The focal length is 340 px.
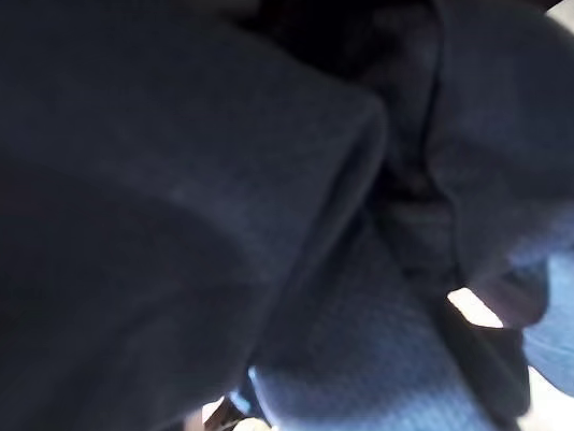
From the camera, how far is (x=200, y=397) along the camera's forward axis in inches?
2.43

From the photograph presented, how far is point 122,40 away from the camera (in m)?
0.05

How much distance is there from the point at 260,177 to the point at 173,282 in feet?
0.08

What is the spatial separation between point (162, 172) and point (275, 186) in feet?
0.06

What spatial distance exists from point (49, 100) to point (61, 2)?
0.51 inches

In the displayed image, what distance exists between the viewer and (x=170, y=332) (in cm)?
6.1

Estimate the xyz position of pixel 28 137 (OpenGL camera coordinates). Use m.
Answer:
(-0.036, 0.011, -0.049)

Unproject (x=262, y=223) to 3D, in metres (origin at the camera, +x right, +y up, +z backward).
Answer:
(-0.004, -0.001, -0.058)

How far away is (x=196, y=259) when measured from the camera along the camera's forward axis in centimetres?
6.0

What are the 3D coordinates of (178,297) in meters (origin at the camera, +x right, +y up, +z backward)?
(-0.019, -0.015, -0.061)

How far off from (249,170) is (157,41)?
0.91 inches

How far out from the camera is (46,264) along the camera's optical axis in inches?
2.06

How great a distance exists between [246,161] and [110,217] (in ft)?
0.08

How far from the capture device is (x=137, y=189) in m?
0.06

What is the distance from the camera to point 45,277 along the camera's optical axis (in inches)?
2.05

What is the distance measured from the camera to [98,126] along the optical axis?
5.1 cm

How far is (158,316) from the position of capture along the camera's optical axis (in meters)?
0.06

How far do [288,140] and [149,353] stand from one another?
0.04 metres
